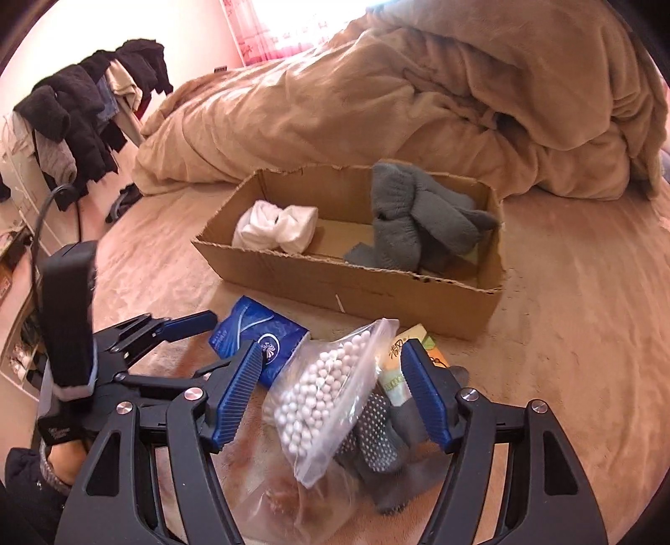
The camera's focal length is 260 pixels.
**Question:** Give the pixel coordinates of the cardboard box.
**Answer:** (356, 289)

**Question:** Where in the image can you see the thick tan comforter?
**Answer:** (418, 105)

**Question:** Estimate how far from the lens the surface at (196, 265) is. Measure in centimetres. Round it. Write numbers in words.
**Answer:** Thirty centimetres.

